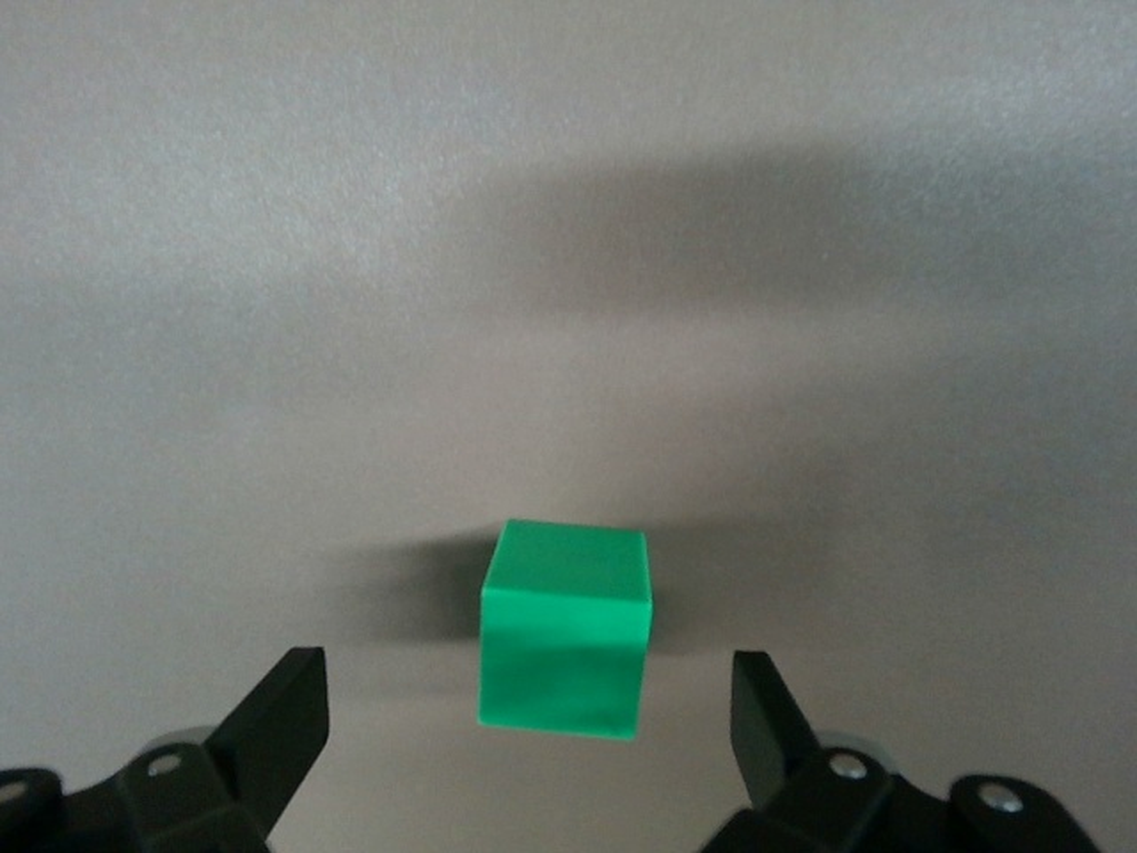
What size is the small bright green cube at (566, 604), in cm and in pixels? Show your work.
Physical size ≈ 4.4 cm
Opposite edges: (554, 730), (574, 527)
Size in the image = sqrt((574 - 554)^2 + (730 - 527)^2) = 204 px
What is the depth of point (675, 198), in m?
0.14
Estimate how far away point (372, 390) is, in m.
0.16
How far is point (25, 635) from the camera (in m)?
0.18
